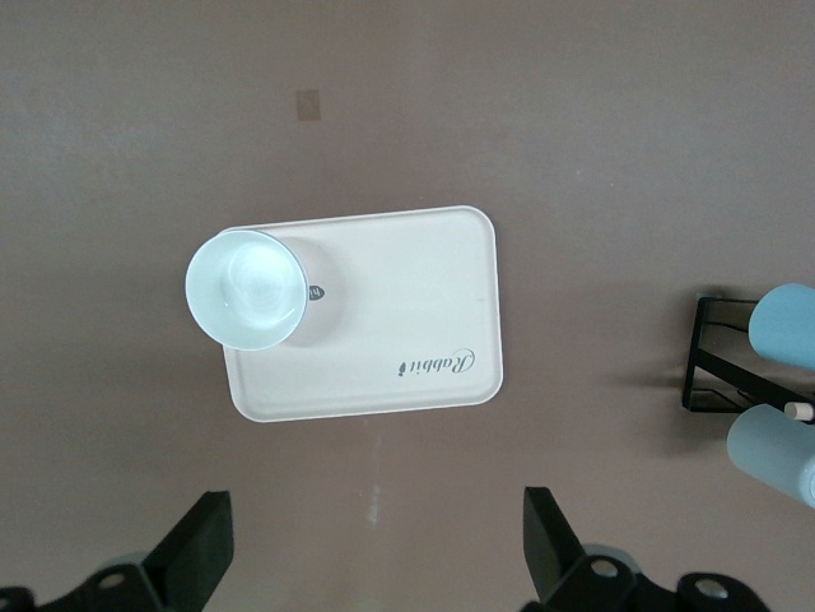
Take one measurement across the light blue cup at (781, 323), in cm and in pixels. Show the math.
Actual size ≈ 7.0 cm
Edge pixels: (781, 286), (781, 362)
Size in pixels = 362 - 286 = 76 px
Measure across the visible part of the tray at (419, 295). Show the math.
Actual size ≈ 21.8 cm
Edge pixels: (352, 216), (369, 412)
Size in pixels = sqrt((369 - 352)^2 + (412 - 216)^2) = 197 px
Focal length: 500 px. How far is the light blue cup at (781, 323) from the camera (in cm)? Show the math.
Depth = focal length * actual size / size in pixels = 500 * 7.0 / 76 = 46.1 cm
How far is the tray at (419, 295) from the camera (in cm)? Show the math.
Depth = focal length * actual size / size in pixels = 500 * 21.8 / 197 = 55.3 cm
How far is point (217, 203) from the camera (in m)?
0.517
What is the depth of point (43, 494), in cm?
58.3
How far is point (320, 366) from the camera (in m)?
0.552
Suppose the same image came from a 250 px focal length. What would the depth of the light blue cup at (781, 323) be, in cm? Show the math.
Depth = focal length * actual size / size in pixels = 250 * 7.0 / 76 = 23.0 cm
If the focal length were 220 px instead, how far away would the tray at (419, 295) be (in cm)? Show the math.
Depth = focal length * actual size / size in pixels = 220 * 21.8 / 197 = 24.3 cm
